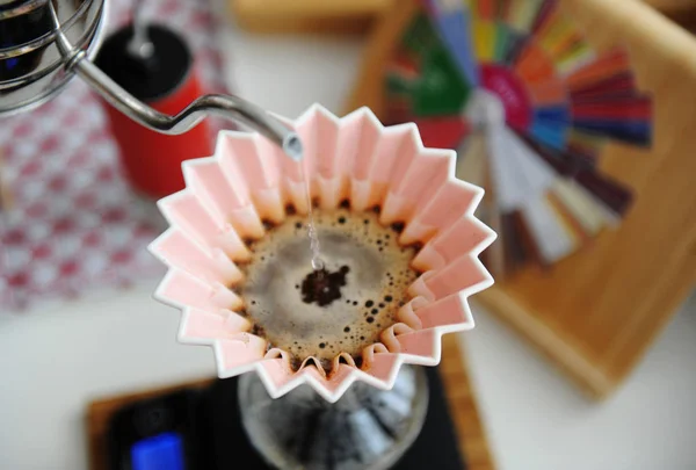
Depth estimate for point <450, 323>, please. Measure in centimetres.
Answer: 47.8
Along the viewing direction, how far away is the black canister lid located at <150, 67> (centimetres)?
Answer: 68.1
is the camera less than 100 centimetres away from the pink origami dripper located at <333, 180>
True or false?
Answer: true
For my depth test, please say which of point <439, 212> and point <651, 57> is the farther object.
Answer: point <651, 57>
Estimate the true distance between the pink origami dripper located at <333, 180> and the black canister lid located at <150, 67>. Measure in centimetres.
Answer: 18.8
Depth estimate for point <564, 80>, please. Measure in centimetres.
Answer: 70.8
